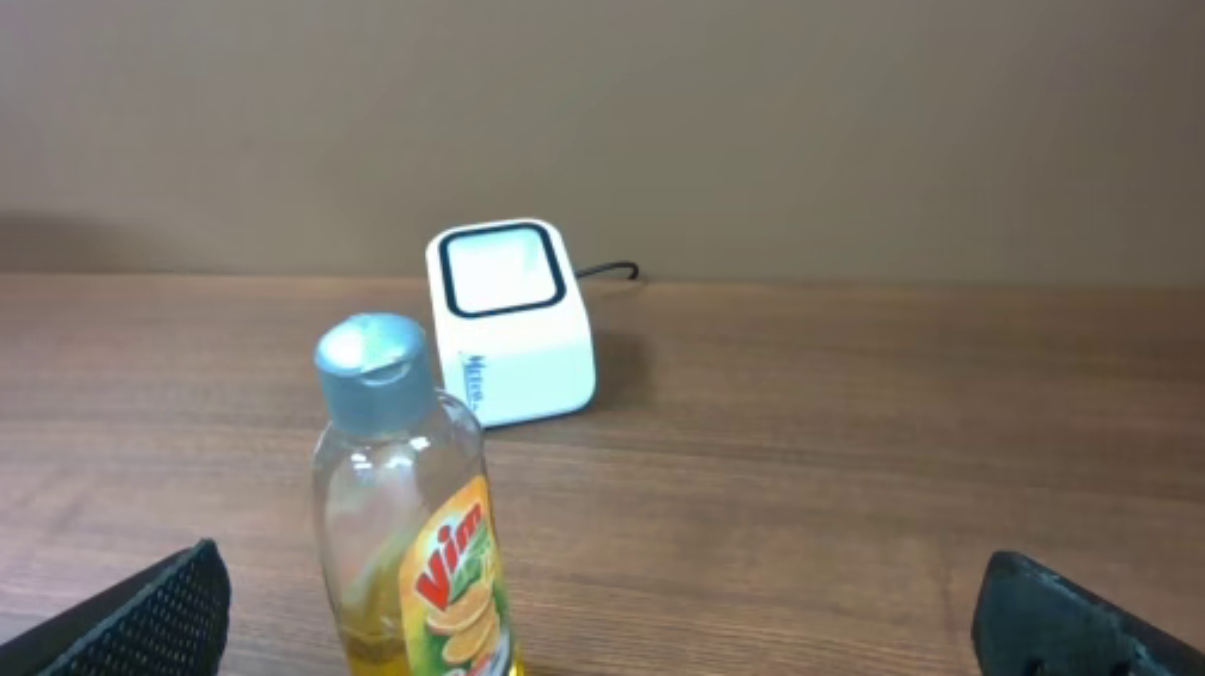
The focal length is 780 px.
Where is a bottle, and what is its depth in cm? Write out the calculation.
Position in the image: (400, 471)
Edge pixels: (318, 544), (490, 514)
Size in the image = √((490 − 318)² + (544 − 514)²) = 175 px
True size ≈ 5.3 cm
Distance = focal length × true size / size in the image = 780 × 5.3 / 175 = 23.6 cm
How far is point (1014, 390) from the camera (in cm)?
46.1
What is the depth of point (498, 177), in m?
0.632
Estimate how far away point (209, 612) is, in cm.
9.1
